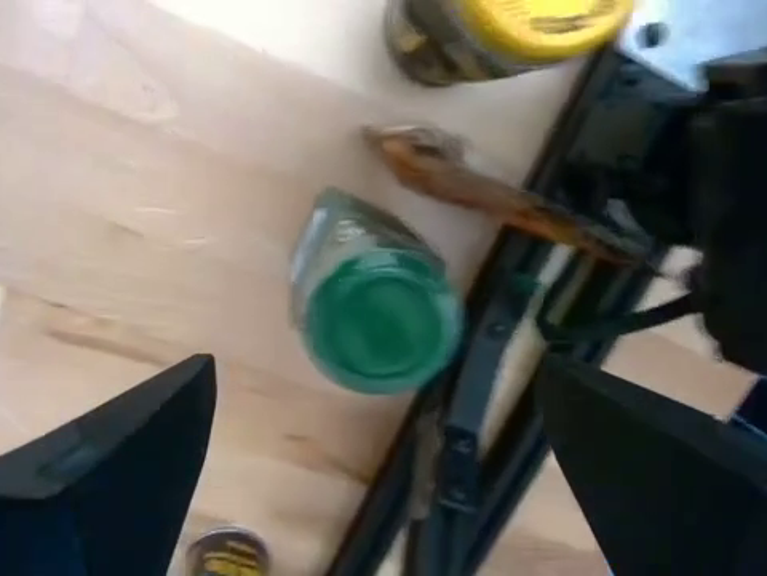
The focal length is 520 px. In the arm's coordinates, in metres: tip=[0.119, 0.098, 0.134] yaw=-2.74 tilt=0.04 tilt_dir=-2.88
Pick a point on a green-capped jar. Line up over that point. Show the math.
Green-capped jar: at (376, 314)
Spot straight below the gripper: (372, 309)
Gap right in the image ≈ 0.001 m
Gap up in the image ≈ -0.001 m
Image right, in the arm's axes = (cos(yaw), sin(yaw)) = (cos(-2.74), sin(-2.74)) = (-0.920, -0.391)
Image up, in the arm's axes = (-sin(yaw), cos(yaw)) = (0.391, -0.920)
Move = gap right · image right + gap up · image up = 0.001 · (-0.920, -0.391) + (-0.001) · (0.391, -0.920) = (-0.001, 0.001) m
Target = tip + move = (0.119, 0.098) + (-0.001, 0.001) = (0.118, 0.099) m
Length of the move = √((-0.001)² + 0.001²) = 0.001 m
Lined up before moving (within 0.02 m)? 0.001 < 0.02, so yes
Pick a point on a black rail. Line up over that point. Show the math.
Black rail: at (483, 383)
Spot straight below the gripper: (372, 309)
Gap right in the image ≈ 0.060 m
Gap up in the image ≈ -0.069 m
Image right, in the arm's axes = (cos(yaw), sin(yaw)) = (cos(-2.74), sin(-2.74)) = (-0.920, -0.391)
Image up, in the arm's axes = (-sin(yaw), cos(yaw)) = (0.391, -0.920)
Move = gap right · image right + gap up · image up = 0.060 · (-0.920, -0.391) + (-0.069) · (0.391, -0.920) = (-0.082, 0.040) m
Target = tip + move = (0.119, 0.098) + (-0.082, 0.040) = (0.037, 0.138) m
Length of the move = √((-0.082)² + 0.040²) = 0.091 m
Lined up before moving (within 0.02 m)? 0.091 ≥ 0.02, so no
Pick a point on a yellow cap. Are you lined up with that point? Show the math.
Yellow cap: at (507, 24)
Spot straight below the gripper: (372, 309)
Gap right in the image ≈ 0.031 m
Gap up in the image ≈ 0.071 m
Image right, in the arm's axes = (cos(yaw), sin(yaw)) = (cos(-2.74), sin(-2.74)) = (-0.920, -0.391)
Image up, in the arm's axes = (-sin(yaw), cos(yaw)) = (0.391, -0.920)
Move = gap right · image right + gap up · image up = 0.031 · (-0.920, -0.391) + 0.071 · (0.391, -0.920) = (-0.001, -0.077) m
Target = tip + move = (0.119, 0.098) + (-0.001, -0.077) = (0.118, 0.021) m
Length of the move = √((-0.001)² + (-0.077)²) = 0.077 m
Lined up (within 0.02 m)? 0.077 ≥ 0.02, so no
